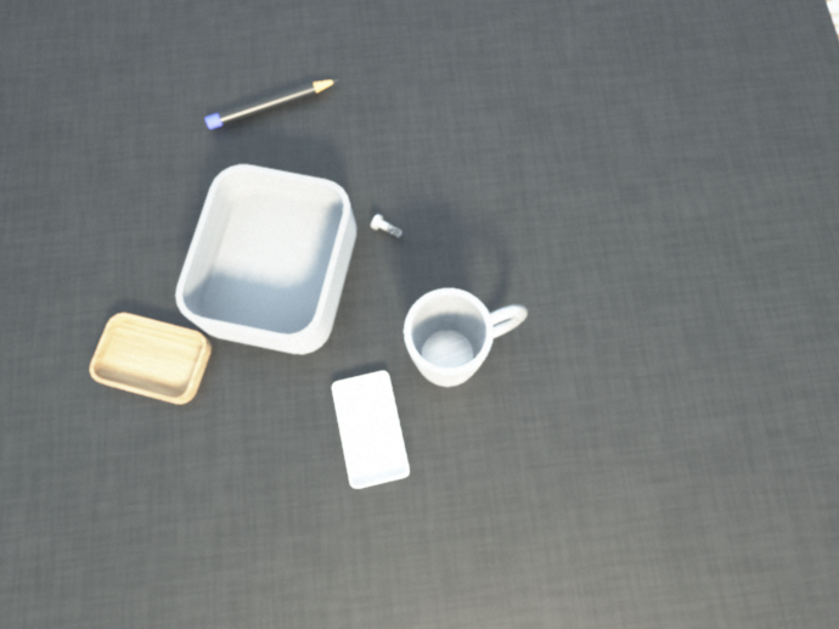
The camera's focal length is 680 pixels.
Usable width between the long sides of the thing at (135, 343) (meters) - 0.062 m
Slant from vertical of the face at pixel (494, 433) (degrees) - 90°
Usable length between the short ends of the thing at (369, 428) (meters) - 0.094 m
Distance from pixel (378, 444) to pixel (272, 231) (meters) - 0.238 m
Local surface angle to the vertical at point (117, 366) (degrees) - 90°
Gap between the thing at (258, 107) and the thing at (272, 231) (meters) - 0.082 m
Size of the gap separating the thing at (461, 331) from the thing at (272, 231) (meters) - 0.081 m
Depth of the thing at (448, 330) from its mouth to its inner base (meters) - 0.093 m
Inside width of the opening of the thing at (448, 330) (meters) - 0.063 m
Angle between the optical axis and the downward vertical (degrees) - 16°
